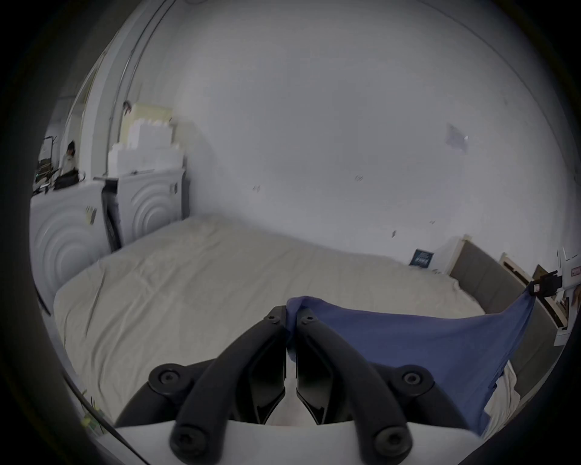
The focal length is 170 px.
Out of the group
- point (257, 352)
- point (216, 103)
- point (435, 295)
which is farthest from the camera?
point (216, 103)

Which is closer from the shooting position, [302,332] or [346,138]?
[302,332]

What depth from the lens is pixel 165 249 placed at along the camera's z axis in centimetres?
67.6

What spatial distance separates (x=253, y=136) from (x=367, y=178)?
2.557ft

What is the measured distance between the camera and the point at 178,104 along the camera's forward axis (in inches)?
39.55

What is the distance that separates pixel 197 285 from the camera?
0.539 m

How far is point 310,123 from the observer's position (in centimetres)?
90.7

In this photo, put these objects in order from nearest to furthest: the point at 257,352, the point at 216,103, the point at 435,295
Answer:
the point at 257,352
the point at 435,295
the point at 216,103

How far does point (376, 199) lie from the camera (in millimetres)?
971

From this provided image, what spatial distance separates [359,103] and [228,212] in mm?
1169

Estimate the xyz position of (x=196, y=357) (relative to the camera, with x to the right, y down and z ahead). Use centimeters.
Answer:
(-23.5, 30.8, 30.8)

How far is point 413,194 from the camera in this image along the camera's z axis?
89.8 centimetres

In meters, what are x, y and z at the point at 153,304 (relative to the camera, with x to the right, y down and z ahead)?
(-0.439, 0.227, 0.400)

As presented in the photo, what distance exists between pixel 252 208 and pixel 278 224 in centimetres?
21.5

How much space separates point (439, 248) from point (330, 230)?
2.814ft

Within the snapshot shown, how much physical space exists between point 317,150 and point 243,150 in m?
0.493

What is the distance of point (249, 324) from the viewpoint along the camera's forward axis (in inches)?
17.69

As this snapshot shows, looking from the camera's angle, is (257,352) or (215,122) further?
(215,122)

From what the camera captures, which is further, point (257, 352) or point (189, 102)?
point (189, 102)

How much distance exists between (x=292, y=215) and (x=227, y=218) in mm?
488

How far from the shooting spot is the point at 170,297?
449 millimetres

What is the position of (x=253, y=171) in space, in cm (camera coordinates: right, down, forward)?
(-25.6, -41.3, 108.7)

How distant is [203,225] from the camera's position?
995 mm
